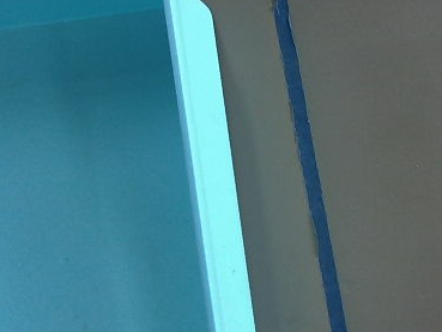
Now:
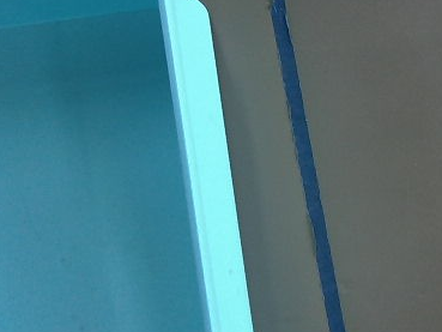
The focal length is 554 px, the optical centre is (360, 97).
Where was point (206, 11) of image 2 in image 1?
[209, 12]
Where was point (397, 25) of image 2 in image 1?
[399, 27]
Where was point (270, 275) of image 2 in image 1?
[272, 275]
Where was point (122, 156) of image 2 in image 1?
[126, 156]
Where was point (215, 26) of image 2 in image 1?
[218, 27]
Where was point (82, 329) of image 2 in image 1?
[85, 328]
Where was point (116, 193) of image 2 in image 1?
[120, 193]
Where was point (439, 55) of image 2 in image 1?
[440, 57]
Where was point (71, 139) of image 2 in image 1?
[75, 139]
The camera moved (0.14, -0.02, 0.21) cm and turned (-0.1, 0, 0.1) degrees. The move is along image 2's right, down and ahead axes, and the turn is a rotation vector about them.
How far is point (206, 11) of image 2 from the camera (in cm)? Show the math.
In image 1: (209, 12)
Lens distortion: small
Without the rotation = (209, 12) rotated by (0.1, 0, -0.1) degrees = (209, 11)
Parallax in x = 209 - 206 = 3 px, too small to triangulate
Estimated depth ≈ 34.7 cm
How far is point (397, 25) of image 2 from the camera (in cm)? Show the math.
In image 1: (399, 27)
Lens distortion: small
Without the rotation = (399, 27) rotated by (0.1, 0, -0.1) degrees = (399, 26)
Parallax in x = 399 - 397 = 2 px, too small to triangulate
Estimated depth ≈ 35.0 cm
